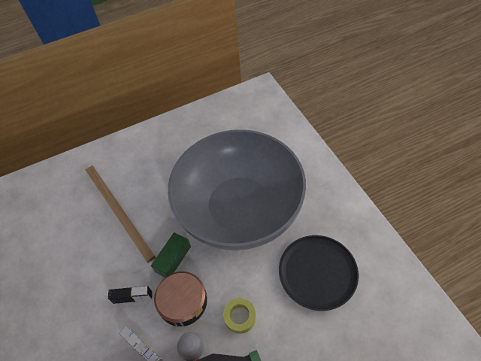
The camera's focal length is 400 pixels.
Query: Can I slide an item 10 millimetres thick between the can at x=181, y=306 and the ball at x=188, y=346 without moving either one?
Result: yes
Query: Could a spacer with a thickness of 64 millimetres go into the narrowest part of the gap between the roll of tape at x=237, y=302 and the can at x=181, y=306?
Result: no
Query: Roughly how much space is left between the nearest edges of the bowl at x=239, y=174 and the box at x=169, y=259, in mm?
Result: 15
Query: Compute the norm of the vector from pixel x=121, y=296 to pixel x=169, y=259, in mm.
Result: 98
